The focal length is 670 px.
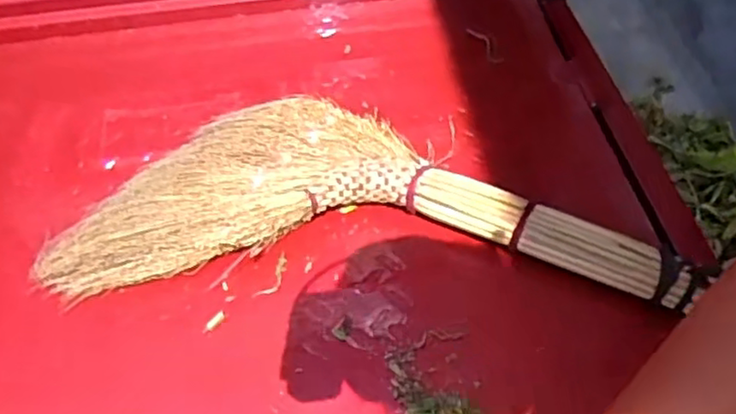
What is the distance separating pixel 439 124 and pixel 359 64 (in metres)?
0.15

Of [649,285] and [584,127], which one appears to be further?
[584,127]

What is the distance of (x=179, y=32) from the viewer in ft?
3.19

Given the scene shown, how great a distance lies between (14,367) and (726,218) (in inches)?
49.99

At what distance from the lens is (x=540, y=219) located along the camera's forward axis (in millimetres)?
653

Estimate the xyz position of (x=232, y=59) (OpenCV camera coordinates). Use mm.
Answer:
(-188, -204, 924)

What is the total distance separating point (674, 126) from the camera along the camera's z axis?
158.2cm

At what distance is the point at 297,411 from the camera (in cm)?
58.8

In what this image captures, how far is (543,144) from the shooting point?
0.79 metres

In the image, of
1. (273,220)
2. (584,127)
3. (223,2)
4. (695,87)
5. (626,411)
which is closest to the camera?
(626,411)

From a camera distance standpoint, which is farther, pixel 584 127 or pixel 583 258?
pixel 584 127

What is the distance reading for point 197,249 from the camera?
676 millimetres

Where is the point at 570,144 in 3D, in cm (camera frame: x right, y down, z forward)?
(23.8, -7.3, 78.6)

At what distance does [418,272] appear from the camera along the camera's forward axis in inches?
26.64

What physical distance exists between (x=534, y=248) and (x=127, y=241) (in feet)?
1.34

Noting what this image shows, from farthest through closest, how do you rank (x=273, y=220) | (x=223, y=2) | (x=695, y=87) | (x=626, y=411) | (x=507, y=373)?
(x=695, y=87), (x=223, y=2), (x=273, y=220), (x=507, y=373), (x=626, y=411)

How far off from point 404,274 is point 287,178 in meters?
0.16

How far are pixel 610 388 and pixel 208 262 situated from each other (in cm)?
39.8

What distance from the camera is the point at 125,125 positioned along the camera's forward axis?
833 mm

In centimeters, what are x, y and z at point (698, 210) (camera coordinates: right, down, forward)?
(67.5, 0.8, 136.2)

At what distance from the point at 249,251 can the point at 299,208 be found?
69mm

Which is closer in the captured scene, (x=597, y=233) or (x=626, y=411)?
(x=626, y=411)

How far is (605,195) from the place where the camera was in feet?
2.39
